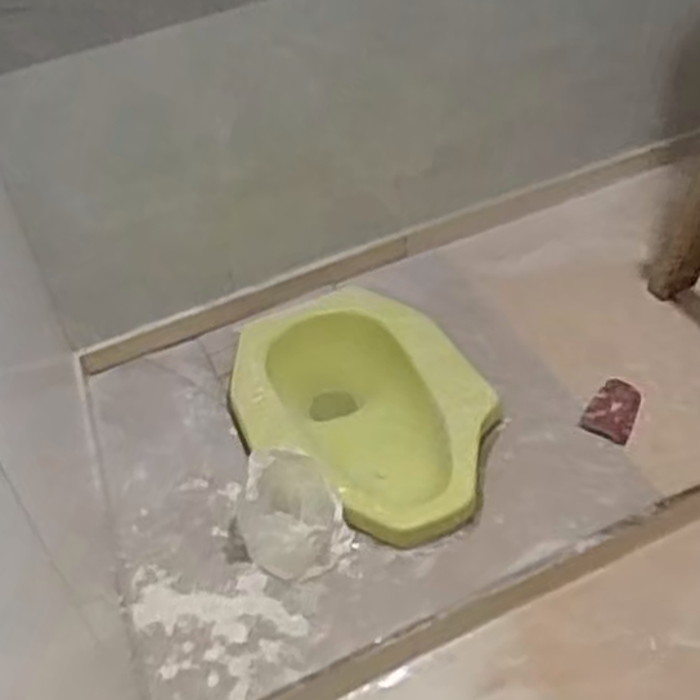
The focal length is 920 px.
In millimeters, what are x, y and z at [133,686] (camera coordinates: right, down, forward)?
(-258, 397, 1109)

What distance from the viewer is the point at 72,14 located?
3.671 ft

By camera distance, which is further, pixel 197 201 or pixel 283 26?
pixel 197 201

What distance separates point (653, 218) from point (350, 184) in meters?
0.561

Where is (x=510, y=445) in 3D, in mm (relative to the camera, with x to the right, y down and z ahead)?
(229, 136, 1360)

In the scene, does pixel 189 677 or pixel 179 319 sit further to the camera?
pixel 179 319

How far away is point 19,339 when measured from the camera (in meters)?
1.375

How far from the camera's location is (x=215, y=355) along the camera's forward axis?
1.497 metres

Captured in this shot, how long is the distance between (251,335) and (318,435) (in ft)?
0.795

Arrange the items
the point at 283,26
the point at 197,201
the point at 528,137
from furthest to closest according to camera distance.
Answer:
the point at 528,137 → the point at 197,201 → the point at 283,26

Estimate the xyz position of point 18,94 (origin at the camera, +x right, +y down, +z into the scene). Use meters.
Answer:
(-0.429, -0.330, 1.144)

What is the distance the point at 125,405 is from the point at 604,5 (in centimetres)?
99.2

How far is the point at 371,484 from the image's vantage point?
130.8 cm

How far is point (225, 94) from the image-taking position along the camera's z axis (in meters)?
1.296

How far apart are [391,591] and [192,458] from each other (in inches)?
13.83

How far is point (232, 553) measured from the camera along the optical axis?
1276 millimetres

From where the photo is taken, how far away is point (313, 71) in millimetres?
1332

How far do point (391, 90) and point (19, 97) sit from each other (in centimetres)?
57.6

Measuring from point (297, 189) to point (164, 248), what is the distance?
23.9 centimetres

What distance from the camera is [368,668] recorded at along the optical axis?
124.0 centimetres

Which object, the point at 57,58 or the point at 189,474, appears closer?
the point at 57,58

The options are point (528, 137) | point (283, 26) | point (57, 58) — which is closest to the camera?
point (57, 58)

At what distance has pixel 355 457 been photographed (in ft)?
4.367
